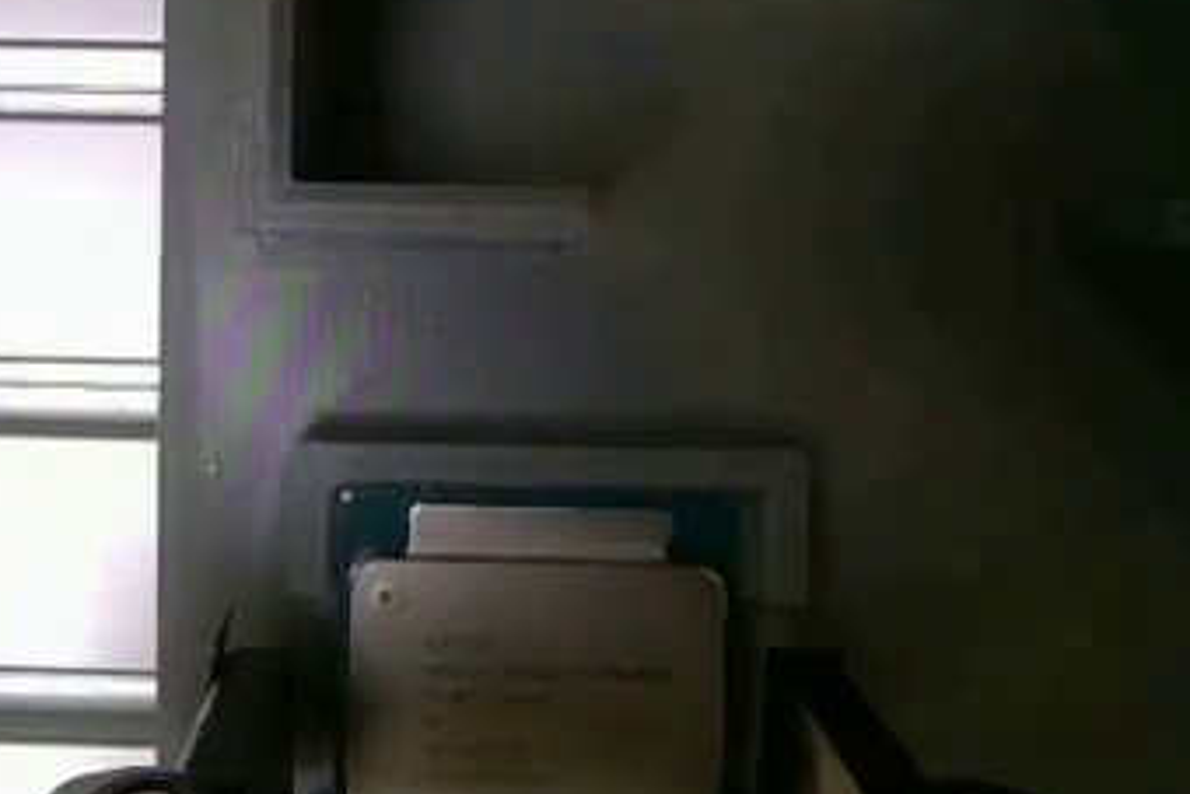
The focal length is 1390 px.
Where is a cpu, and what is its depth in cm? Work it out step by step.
Location: (533, 718)
Edges: (341, 718), (729, 718)
Size in pixels = 729 - 341 = 388 px
Real size ≈ 4.4 cm
Distance = focal length * real size / size in pixels = 1390 * 4.4 / 388 = 15.8 cm
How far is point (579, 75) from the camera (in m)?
0.164
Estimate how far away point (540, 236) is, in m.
0.132
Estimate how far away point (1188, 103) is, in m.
0.163
